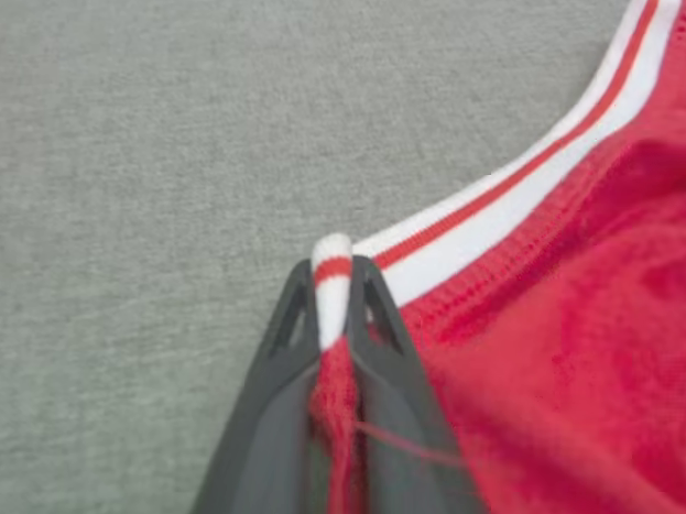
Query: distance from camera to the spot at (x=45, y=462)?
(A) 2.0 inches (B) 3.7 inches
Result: (B)
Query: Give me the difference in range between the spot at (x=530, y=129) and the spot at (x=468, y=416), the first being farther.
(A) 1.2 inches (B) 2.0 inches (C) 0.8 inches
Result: (B)
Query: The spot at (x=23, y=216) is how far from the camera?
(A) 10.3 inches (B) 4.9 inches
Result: (B)
